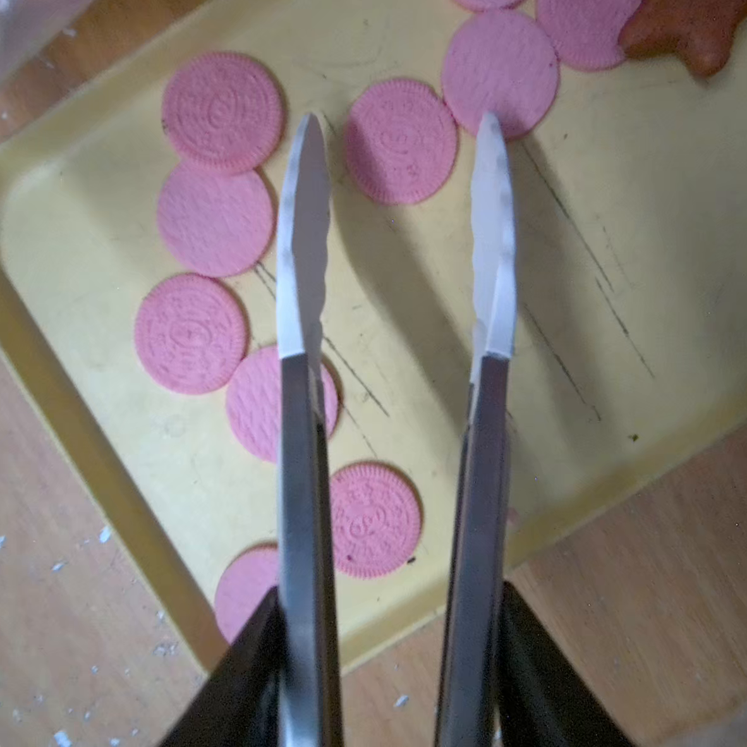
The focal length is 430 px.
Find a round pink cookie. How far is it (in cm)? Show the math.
Pixel: (500, 63)
Edges: (443, 65), (557, 80)
Size in the image = √((557 − 443)² + (80 − 65)²) = 115 px
Actual size ≈ 4.3 cm
Depth = focal length × actual size ÷ size in the image = 430 × 4.3 ÷ 115 = 16.1 cm
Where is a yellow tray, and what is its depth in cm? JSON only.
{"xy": [715, 237], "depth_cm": 16.6}
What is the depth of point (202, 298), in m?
0.16
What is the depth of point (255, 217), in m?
0.16
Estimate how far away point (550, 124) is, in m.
0.16
